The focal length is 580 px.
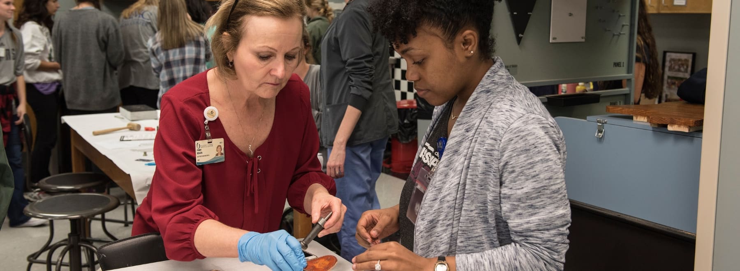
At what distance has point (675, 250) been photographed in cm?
202

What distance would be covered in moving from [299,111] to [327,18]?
2667 millimetres

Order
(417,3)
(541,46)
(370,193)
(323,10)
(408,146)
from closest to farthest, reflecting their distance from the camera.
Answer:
(417,3), (541,46), (370,193), (323,10), (408,146)

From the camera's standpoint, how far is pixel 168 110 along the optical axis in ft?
4.78

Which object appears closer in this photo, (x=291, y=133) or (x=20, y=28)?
(x=291, y=133)

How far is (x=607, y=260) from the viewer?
225 centimetres

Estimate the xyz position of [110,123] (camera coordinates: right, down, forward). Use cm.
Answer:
(-174, -8, 386)

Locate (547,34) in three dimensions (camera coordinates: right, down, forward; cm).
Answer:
(81, -46, 264)

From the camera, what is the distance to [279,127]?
1.67 meters

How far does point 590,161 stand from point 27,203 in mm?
4077

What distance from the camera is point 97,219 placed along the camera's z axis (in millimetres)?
3635

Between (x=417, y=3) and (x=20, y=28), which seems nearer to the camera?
(x=417, y=3)

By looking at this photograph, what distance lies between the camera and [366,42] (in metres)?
2.93

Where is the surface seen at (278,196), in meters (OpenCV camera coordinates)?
(-0.27, 0.18, 1.72)

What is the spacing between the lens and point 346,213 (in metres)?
3.13

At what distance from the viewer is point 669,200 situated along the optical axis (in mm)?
2039

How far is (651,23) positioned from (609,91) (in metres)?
3.01

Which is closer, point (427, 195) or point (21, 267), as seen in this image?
point (427, 195)

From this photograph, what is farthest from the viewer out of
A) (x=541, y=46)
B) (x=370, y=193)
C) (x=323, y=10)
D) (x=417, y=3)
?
(x=323, y=10)

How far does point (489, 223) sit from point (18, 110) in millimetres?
4183

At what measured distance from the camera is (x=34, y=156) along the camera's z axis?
4.95 metres

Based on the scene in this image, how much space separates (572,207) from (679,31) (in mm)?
3749

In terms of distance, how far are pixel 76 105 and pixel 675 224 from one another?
15.0ft
